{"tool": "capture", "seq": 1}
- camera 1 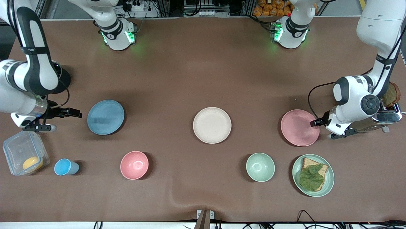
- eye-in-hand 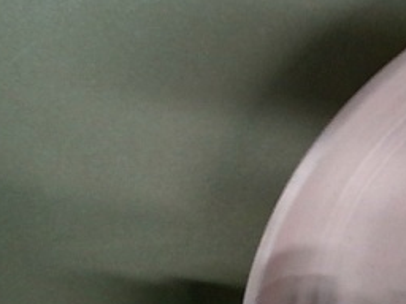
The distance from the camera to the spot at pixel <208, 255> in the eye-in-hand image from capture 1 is 17.1 centimetres.
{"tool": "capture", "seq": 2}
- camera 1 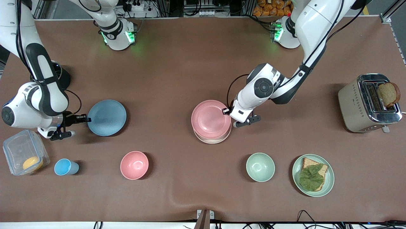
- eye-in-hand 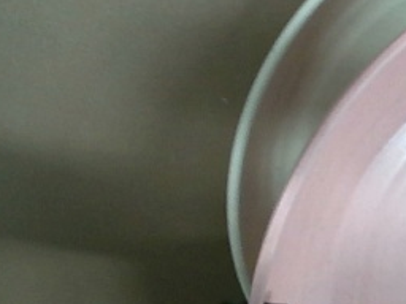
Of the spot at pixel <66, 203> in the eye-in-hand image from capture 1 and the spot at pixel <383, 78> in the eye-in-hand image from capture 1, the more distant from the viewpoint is the spot at pixel <66, 203> in the eye-in-hand image from capture 1.
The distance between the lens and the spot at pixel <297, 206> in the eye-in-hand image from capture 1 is 14.5 centimetres.
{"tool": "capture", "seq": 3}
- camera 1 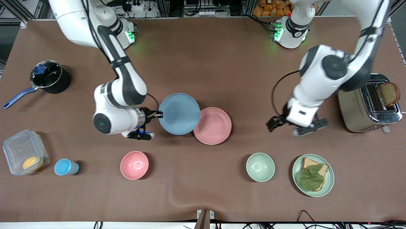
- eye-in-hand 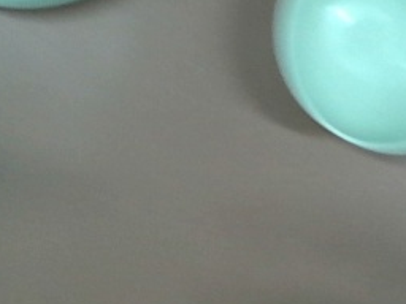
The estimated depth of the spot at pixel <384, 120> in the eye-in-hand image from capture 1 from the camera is 14.8 centimetres.
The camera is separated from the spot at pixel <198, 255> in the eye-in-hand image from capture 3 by 41.6 centimetres.
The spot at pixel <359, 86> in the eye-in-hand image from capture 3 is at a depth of 39.3 centimetres.
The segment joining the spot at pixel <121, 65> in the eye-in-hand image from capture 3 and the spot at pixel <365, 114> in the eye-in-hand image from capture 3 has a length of 16.2 centimetres.
